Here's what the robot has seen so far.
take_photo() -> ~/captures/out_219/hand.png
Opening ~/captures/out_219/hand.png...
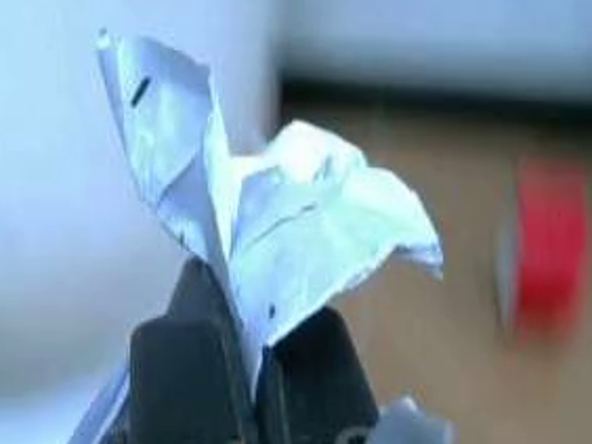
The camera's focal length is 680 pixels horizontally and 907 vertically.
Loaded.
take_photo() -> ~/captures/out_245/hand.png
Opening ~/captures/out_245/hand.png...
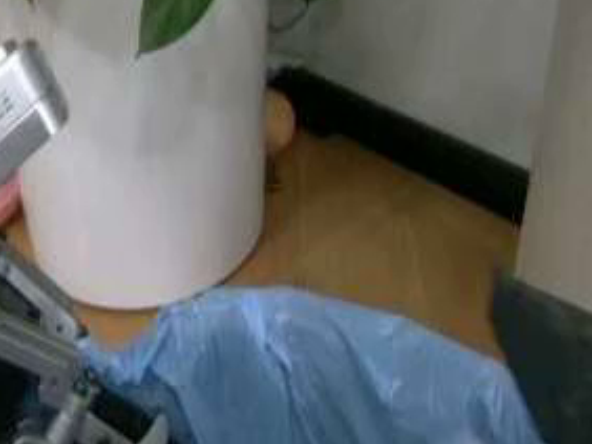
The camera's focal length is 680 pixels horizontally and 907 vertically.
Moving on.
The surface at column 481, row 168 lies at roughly 101 cm from the camera.
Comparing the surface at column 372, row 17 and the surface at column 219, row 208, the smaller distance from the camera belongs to the surface at column 219, row 208.
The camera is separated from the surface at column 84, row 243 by 81 cm.
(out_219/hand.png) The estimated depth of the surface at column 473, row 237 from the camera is 65 cm.
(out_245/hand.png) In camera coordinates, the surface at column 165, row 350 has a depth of 23 cm.
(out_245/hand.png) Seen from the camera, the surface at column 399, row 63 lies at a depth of 107 cm.
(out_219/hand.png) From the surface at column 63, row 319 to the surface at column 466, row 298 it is 36 cm.
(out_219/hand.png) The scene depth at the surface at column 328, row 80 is 82 cm.
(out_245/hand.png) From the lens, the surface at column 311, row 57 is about 120 cm away.
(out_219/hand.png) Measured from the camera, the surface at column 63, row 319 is 35 cm away.
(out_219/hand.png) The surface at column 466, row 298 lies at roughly 60 cm from the camera.
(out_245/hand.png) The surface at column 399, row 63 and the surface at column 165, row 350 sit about 88 cm from each other.
